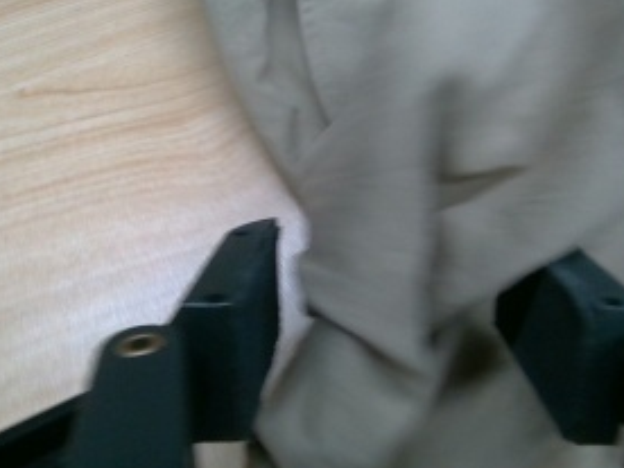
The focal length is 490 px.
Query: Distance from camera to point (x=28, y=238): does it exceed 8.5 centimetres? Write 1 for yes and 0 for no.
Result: 1
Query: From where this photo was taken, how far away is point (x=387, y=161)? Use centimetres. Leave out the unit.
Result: 9.9
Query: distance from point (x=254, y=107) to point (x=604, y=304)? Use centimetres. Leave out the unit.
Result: 11.0
